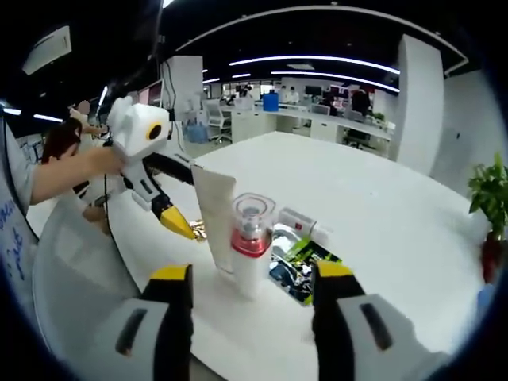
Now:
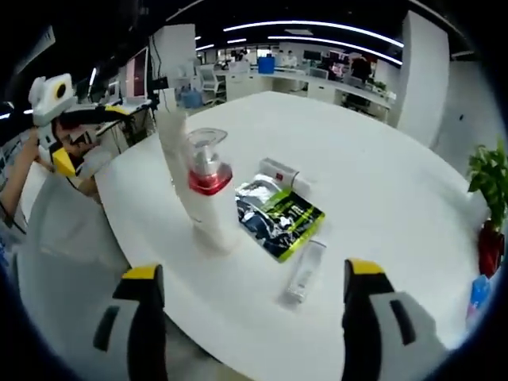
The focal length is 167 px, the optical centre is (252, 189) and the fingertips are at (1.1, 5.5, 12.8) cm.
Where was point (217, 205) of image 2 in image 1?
[258, 265]
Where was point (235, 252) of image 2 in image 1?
[262, 299]
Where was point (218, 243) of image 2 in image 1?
[248, 293]
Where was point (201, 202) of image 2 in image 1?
[241, 261]
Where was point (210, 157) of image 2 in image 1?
[257, 224]
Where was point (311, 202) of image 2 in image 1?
[329, 249]
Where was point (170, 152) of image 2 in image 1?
[208, 210]
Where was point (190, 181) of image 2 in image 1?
[232, 242]
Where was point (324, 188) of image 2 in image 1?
[339, 236]
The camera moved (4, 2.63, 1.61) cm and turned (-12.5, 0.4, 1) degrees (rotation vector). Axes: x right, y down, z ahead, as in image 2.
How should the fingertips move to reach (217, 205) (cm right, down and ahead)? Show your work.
Match in image 1: (258, 265)
Lens distortion: small
Corrected for the turn = (258, 265) rotated by (12.5, -0.4, -1) degrees = (257, 224)
Parallax in x = 257 - 217 = 40 px
Pixels from centre = 257 - 252 = 5 px
Depth = (focal length * move right - pixels from centre * move ahead) / parallax = (167 * 4 - 5 * 1.61) / 40 = (668 - 8.05) / 40 = 659.95 / 40 = 16.5 cm
Right of the camera = (x - centre x) * depth / focal length = (217 - 252) * 16.5 / 167 = -3.5 cm
Down from the camera = (y - centre y) * depth / focal length = (205 - 189) * 16.5 / 167 = 1.6 cm
Offset = (right, down, depth) - fingertips = (-3.5, 1.6, 16.5) - (1.1, 5.5, 12.8) = (-4.6, -3.9, 3.7) cm
Between the fingers? no
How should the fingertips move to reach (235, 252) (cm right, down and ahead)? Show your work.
Match in image 1: (262, 299)
Lens distortion: too large to triangulate
Depth by eye ~ 22.7 cm
Right of the camera ~ -2.5 cm
Down from the camera ~ 9.0 cm
Offset = (right, down, depth) - fingertips = (-2.5, 9.0, 22.7) - (1.1, 5.5, 12.8) = (-3.6, 3.5, 9.9) cm
Between the fingers? no
